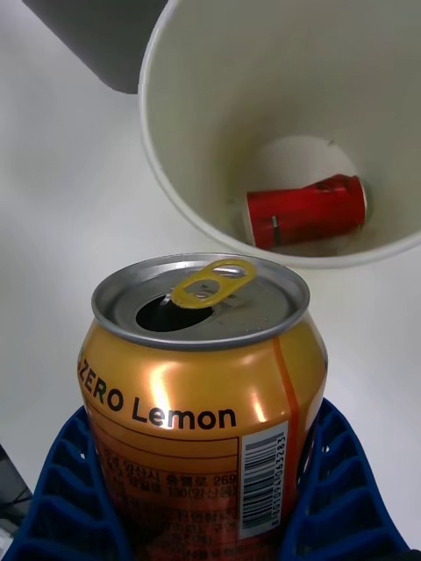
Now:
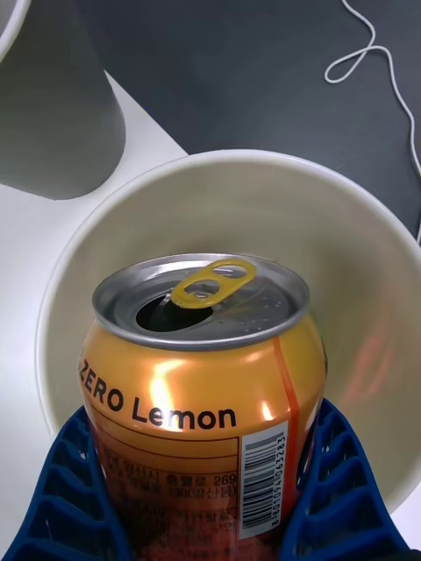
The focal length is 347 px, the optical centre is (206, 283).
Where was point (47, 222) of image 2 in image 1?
[122, 121]
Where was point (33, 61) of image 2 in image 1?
out of view
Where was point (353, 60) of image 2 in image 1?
out of view
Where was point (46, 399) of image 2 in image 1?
[144, 138]
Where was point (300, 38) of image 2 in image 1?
out of view
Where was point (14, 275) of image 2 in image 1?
[89, 169]
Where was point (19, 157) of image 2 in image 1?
[114, 13]
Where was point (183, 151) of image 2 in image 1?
hidden
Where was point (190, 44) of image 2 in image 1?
out of view
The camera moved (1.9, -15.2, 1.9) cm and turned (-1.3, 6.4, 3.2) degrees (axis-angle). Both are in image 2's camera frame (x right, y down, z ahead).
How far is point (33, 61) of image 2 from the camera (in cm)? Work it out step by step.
Same point in image 1: out of view, so can't triangulate
Depth ≈ 22.8 cm
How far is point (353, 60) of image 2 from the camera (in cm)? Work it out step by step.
Same point in image 1: out of view, so can't triangulate
Depth ≈ 44.2 cm
